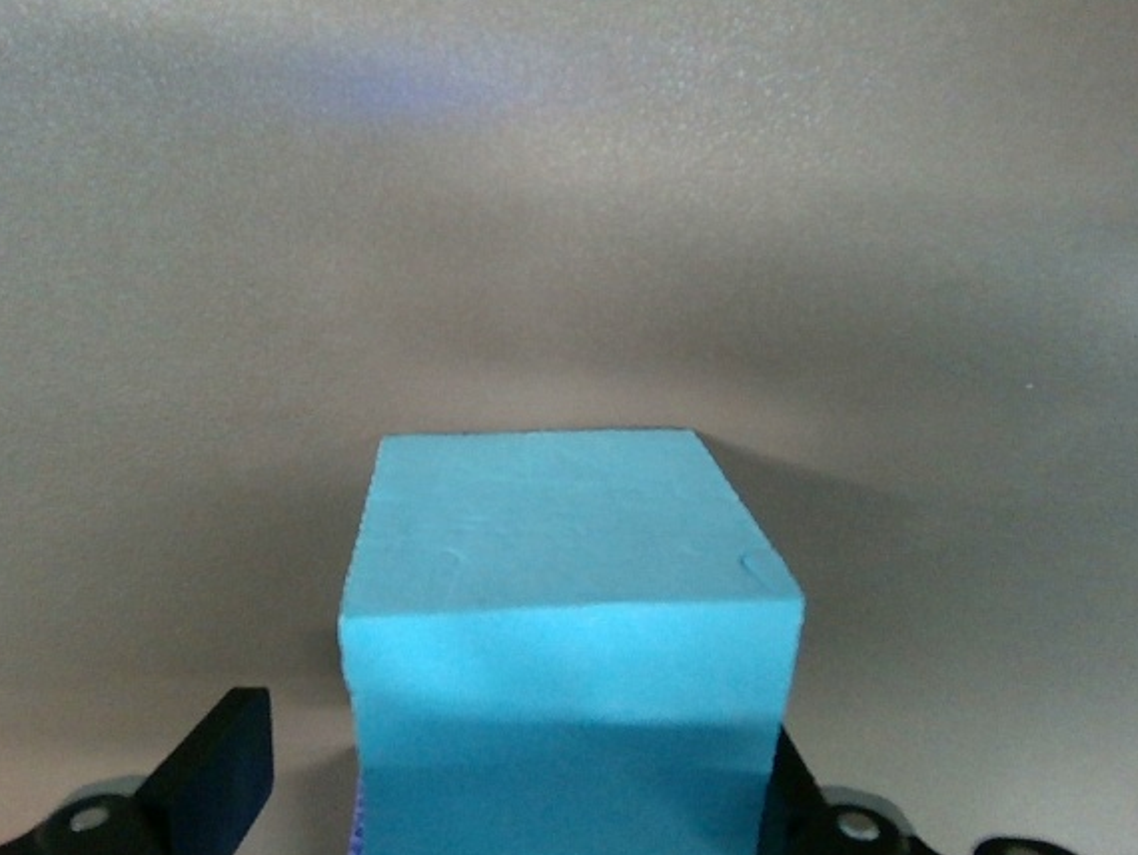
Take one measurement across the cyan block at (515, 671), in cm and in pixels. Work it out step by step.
Physical span ≈ 6.1 cm
Edges: (344, 671), (793, 671)
Span in the image = 793 - 344 = 449 px
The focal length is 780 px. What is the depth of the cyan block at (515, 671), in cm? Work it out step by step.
Distance = focal length · physical span / span in the image = 780 · 6.1 / 449 = 10.6 cm
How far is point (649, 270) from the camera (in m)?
0.14
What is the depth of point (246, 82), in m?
0.12
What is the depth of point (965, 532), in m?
0.17
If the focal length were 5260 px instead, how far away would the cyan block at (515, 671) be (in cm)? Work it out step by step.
Distance = focal length · physical span / span in the image = 5260 · 6.1 / 449 = 71.5 cm
